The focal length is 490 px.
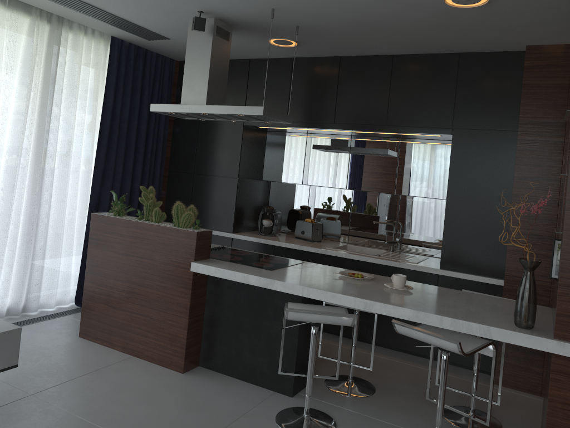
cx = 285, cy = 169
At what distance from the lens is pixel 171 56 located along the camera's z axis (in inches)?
207

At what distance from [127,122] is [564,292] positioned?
4.02 meters

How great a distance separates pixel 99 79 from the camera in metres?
4.61

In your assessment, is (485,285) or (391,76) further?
(391,76)

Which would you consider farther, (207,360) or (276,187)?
(276,187)

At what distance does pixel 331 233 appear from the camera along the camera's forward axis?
17.1 feet

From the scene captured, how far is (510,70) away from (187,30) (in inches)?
105

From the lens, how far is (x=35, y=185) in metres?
4.16

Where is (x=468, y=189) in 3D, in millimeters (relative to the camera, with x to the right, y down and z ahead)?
(1480, 154, 3968)

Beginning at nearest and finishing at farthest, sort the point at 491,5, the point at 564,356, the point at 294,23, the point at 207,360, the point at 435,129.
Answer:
the point at 564,356, the point at 491,5, the point at 207,360, the point at 294,23, the point at 435,129

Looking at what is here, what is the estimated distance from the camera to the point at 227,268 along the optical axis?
3.20 metres

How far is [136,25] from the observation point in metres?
4.20

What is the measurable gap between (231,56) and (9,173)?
2.29 m

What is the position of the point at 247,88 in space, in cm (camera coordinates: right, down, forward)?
(-38, -83, 503)

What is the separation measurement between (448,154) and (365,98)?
929 millimetres

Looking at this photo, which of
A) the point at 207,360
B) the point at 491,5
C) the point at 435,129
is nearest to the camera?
the point at 491,5

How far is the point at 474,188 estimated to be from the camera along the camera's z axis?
3948 millimetres

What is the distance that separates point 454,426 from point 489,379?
3.21 feet

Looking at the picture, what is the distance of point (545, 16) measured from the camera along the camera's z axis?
10.2ft

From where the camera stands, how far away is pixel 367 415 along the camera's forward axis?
299 cm

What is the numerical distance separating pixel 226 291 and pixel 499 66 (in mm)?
2740

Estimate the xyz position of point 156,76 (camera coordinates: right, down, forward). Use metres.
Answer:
(-1.38, -1.00, 5.25)

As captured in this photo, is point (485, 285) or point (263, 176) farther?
point (263, 176)
